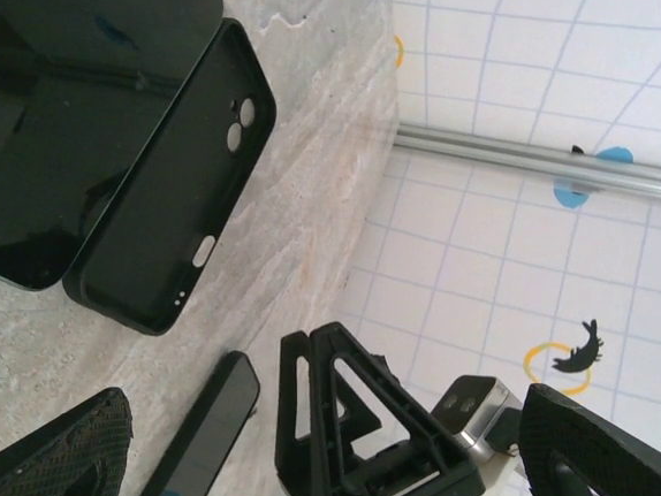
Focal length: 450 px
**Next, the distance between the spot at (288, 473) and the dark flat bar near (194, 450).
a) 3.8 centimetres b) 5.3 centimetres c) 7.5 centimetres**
c) 7.5 centimetres

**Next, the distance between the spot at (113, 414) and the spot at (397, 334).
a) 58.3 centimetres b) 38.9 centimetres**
a) 58.3 centimetres

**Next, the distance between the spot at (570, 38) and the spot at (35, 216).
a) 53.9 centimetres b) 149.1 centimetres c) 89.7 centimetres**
a) 53.9 centimetres

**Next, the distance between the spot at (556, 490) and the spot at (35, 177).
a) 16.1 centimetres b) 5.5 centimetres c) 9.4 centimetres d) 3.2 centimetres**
a) 16.1 centimetres

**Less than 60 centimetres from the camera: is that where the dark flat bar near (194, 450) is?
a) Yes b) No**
a) Yes

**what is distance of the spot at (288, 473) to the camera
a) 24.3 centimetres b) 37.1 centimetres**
a) 24.3 centimetres

